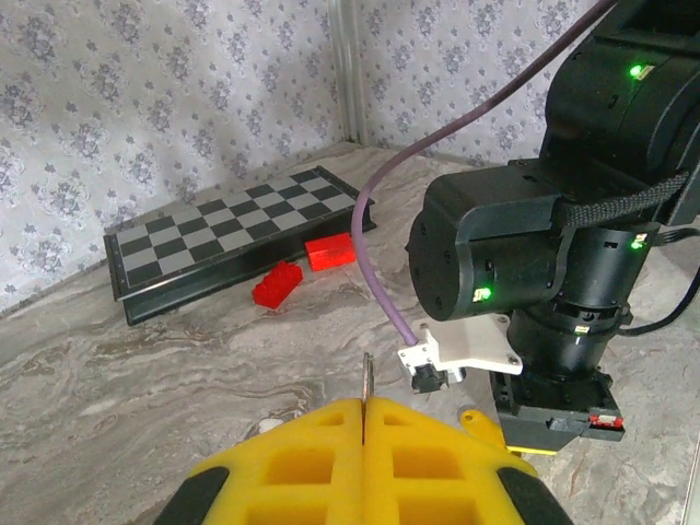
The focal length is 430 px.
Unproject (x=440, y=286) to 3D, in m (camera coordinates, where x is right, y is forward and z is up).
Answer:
(0.041, 0.208, -0.011)

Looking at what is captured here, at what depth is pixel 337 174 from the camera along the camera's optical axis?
811 mm

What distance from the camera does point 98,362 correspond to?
467 millimetres

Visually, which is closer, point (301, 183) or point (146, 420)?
point (146, 420)

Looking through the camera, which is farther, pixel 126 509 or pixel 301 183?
pixel 301 183

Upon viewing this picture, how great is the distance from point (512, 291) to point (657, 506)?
23.1 centimetres

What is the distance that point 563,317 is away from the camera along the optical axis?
236mm

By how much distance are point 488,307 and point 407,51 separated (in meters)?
0.776

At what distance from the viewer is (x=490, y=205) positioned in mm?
180

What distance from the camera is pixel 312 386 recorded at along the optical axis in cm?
41.2

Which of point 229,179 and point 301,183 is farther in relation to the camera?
point 229,179

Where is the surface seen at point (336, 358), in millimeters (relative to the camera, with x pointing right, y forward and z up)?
(-19, 439, -97)

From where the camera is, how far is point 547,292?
0.205m

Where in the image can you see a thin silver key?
[365,375]

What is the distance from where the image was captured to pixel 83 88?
0.581 metres

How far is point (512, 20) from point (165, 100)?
57.3 centimetres

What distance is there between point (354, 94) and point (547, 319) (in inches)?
32.51

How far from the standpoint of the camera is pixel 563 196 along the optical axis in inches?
7.39
